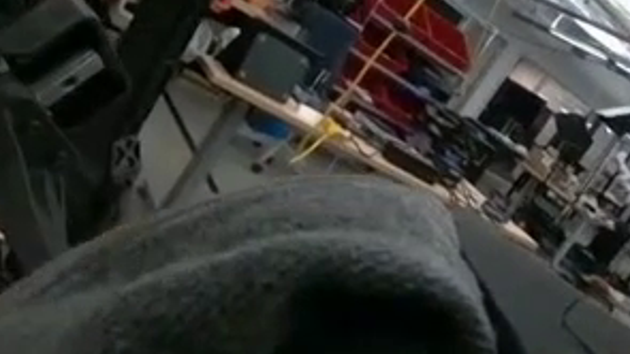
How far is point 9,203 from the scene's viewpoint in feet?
0.757

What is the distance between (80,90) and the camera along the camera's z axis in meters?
0.267

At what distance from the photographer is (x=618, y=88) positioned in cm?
509.8

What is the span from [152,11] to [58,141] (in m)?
0.300

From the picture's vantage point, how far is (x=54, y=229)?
0.238 metres

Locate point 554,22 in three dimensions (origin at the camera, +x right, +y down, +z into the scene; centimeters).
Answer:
(187.2, -120.9, 511.9)

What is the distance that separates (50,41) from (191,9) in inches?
11.32

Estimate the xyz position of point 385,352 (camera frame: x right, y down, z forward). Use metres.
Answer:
(0.006, 0.016, 0.062)

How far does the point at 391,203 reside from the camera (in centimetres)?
8.5

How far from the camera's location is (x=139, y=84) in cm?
54.1

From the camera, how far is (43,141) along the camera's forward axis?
9.54 inches

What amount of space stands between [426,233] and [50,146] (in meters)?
0.196

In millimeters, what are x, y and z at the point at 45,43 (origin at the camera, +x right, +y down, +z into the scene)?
(-96, -48, 246)

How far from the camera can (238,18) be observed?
2.423m

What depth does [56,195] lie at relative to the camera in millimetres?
247
